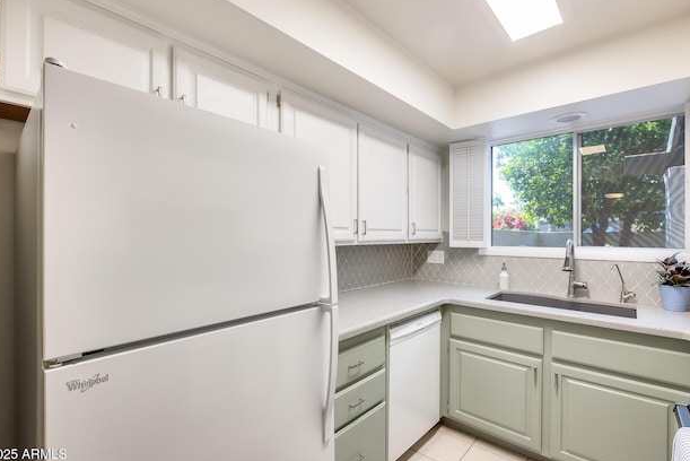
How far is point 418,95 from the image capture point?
6.56ft

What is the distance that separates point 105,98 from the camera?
676 mm

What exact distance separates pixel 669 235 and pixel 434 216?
58.3 inches

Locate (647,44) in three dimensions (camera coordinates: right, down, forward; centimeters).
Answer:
(153, -94, 164)

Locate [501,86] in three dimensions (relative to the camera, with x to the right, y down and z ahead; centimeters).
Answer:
(103, -94, 213)

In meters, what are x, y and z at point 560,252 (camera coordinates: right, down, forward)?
(1.56, 0.16, 2.32)

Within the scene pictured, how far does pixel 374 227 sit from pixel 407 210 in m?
0.43

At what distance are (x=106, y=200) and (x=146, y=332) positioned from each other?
0.29 meters

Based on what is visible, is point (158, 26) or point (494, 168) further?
point (494, 168)

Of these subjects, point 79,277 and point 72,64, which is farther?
point 72,64

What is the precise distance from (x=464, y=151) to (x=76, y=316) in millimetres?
2651

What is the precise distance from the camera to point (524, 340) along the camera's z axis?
187 centimetres

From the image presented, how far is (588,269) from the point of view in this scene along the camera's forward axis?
2.20 m

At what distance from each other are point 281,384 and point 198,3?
128cm

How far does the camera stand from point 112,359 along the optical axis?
2.19ft

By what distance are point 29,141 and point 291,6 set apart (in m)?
1.01

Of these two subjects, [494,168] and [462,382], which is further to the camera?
[494,168]

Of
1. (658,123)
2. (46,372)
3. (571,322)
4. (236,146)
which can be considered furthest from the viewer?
(658,123)

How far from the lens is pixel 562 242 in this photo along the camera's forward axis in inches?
93.4

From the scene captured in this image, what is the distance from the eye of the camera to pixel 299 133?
66.6 inches

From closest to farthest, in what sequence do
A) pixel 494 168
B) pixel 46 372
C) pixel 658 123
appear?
pixel 46 372 < pixel 658 123 < pixel 494 168

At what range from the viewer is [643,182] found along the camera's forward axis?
2.10 metres

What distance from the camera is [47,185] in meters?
0.61
